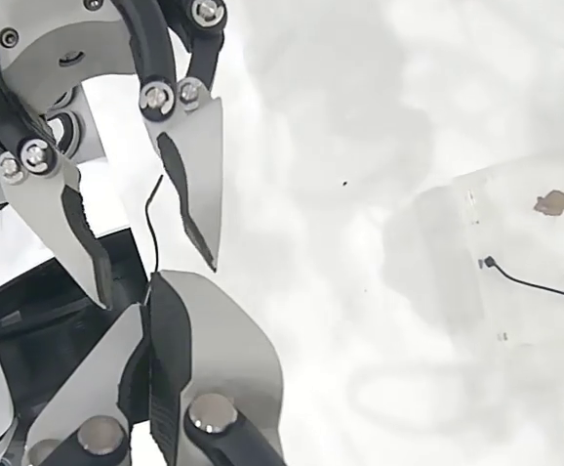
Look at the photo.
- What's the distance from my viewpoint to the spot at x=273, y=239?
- ~0.302 m
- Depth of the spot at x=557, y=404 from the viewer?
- ~0.254 m
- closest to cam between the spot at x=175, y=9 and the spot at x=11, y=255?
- the spot at x=175, y=9
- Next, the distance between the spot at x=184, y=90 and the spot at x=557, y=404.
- ~0.239 m
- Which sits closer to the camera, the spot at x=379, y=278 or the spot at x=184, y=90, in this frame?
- the spot at x=184, y=90
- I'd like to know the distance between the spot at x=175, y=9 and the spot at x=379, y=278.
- ~0.190 m
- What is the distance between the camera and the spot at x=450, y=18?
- ~0.252 m
